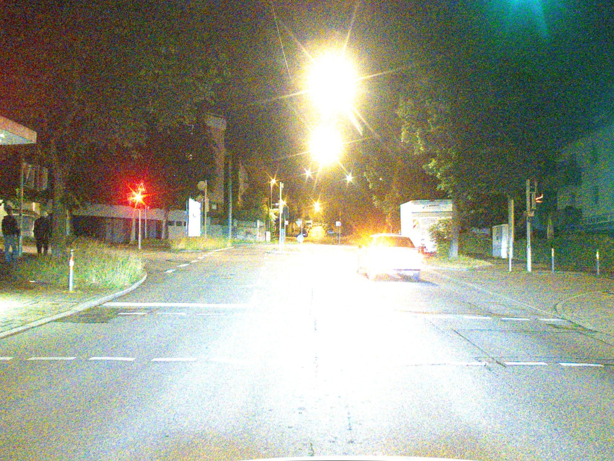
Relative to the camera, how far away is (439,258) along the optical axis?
2955 cm

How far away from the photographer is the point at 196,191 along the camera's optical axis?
4952cm

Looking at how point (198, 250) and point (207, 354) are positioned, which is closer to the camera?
point (207, 354)

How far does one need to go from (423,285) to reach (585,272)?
7.79 m

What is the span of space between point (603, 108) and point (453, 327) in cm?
4027

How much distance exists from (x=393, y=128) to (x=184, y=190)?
17337 millimetres

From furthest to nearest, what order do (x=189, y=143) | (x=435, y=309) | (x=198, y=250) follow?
(x=189, y=143)
(x=198, y=250)
(x=435, y=309)

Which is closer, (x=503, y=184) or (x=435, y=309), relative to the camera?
(x=435, y=309)

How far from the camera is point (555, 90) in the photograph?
1033 inches

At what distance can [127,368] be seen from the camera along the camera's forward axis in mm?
7044

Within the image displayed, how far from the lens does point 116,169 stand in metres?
45.0

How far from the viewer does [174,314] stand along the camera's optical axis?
1143cm

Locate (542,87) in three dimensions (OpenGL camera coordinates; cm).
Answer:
(971, 563, -2511)

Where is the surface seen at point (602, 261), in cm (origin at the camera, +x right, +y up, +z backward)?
(1309, -128, -2691)

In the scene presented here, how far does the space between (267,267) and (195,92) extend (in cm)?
691

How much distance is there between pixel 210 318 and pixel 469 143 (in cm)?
2023

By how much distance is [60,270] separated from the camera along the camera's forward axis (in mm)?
16083

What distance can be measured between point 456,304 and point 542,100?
1542 centimetres

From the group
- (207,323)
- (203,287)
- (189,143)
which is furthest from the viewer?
(189,143)

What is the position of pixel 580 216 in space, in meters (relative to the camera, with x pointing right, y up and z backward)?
(19.35, 0.93, -43.01)

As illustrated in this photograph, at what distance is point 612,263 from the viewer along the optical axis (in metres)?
27.0

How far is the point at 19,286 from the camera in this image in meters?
15.0

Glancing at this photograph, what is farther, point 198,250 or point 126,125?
point 198,250
